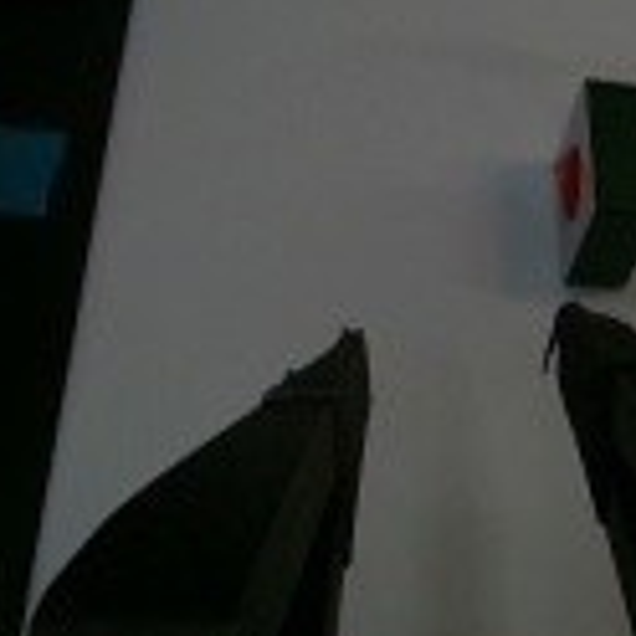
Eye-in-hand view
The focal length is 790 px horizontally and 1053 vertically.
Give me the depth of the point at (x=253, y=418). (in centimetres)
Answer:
11.2 centimetres
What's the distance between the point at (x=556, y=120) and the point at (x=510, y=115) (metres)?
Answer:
0.016 metres
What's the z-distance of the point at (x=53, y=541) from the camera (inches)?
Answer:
8.6 inches
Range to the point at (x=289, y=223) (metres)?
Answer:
0.246 metres
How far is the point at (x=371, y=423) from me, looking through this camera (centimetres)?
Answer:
22.6 centimetres
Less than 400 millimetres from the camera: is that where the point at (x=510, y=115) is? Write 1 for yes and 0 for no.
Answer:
1
